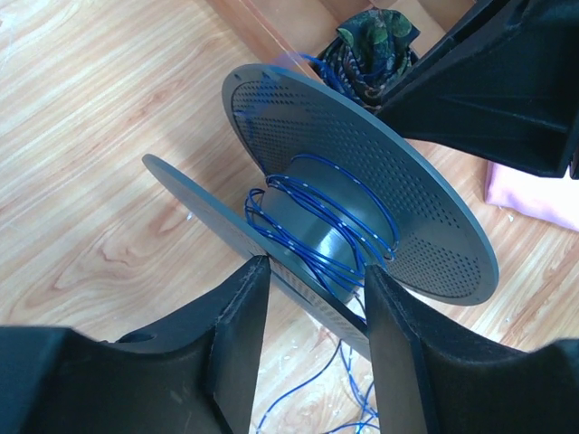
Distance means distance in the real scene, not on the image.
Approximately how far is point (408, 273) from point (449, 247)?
0.140 feet

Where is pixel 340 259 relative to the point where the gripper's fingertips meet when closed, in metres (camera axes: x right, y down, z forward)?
(0.014, 0.000, 0.034)

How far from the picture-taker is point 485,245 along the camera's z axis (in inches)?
6.11

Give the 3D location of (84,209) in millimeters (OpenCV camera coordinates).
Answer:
(-157, -6, 310)

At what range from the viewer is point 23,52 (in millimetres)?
313

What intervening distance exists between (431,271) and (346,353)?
0.171 meters

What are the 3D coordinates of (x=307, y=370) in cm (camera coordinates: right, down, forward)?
(1.5, 13.0, 32.9)

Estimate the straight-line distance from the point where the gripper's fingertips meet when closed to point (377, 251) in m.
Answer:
0.051

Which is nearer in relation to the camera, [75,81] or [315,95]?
[315,95]

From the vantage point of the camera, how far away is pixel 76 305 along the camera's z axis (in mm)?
303

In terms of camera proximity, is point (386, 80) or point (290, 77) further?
point (386, 80)

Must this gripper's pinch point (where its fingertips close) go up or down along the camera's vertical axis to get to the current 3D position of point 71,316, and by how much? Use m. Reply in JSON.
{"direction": "down", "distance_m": 0.055}

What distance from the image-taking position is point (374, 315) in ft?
0.377

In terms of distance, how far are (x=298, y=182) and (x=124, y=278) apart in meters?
0.192

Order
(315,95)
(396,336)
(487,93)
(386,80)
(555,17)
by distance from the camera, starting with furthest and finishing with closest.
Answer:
(386,80), (315,95), (487,93), (555,17), (396,336)

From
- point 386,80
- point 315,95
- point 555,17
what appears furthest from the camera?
point 386,80

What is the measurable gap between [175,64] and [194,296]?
0.192m

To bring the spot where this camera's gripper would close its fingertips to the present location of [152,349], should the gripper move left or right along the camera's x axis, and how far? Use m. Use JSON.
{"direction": "left", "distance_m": 0.032}

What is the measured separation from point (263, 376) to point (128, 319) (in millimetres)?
116

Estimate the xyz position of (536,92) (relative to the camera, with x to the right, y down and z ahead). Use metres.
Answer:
(0.087, -0.044, 0.131)

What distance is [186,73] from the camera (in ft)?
1.097

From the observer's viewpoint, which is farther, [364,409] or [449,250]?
[364,409]

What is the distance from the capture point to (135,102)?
12.78 inches

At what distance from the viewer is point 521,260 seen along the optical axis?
1.239 feet

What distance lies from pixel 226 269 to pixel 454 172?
23.5 centimetres

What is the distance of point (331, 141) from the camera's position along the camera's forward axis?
17.5 cm

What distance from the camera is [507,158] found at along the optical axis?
15.2 centimetres
